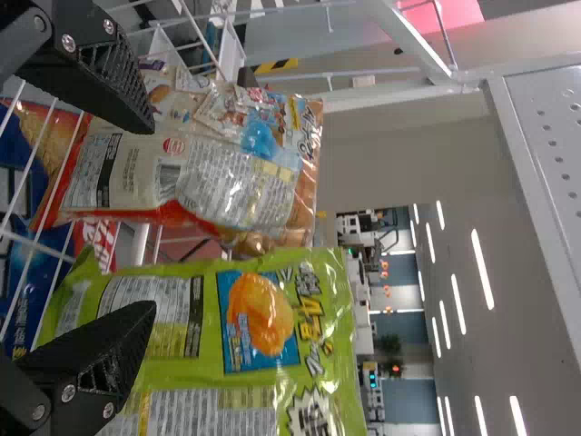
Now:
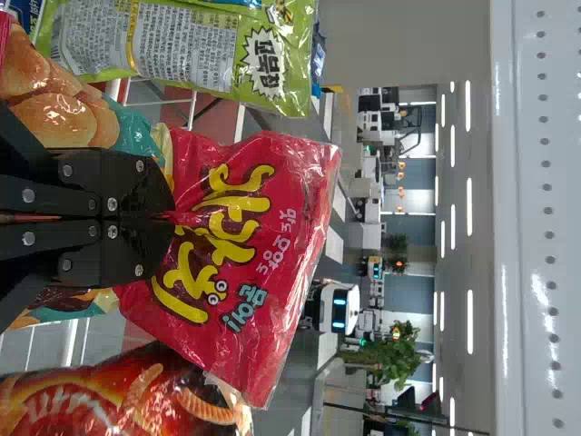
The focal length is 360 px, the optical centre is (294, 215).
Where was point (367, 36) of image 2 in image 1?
[345, 168]
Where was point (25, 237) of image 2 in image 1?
on the gripper
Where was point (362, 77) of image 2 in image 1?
[343, 201]
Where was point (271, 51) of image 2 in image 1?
[319, 415]
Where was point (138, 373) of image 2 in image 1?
out of view
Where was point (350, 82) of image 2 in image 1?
[332, 205]
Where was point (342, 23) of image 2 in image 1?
[321, 158]
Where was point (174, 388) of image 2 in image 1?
out of view
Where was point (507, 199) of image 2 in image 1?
out of view
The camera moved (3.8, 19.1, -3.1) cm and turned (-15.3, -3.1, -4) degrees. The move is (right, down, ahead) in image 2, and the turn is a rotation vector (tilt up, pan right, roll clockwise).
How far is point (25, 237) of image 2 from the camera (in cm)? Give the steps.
Match in image 1: it moves with the camera, so can't triangulate
Estimated depth ≈ 10.0 cm
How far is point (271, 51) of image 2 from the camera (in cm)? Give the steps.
Match in image 1: (319, 415)
Lens distortion: small
Corrected for the turn = (319, 415) rotated by (15.3, 3.1, 4) degrees = (326, 305)
Parallax in y = 305 − 51 = 254 px
Pixels from centre = 305 − 215 = 90 px
Depth = (focal length × move down − pixels from centre × move ahead) ÷ parallax = (360 × 19.1 − 90 × (-3.1)) ÷ 254 = (6876 − (-279)) ÷ 254 = 7155 ÷ 254 = 28.2 cm
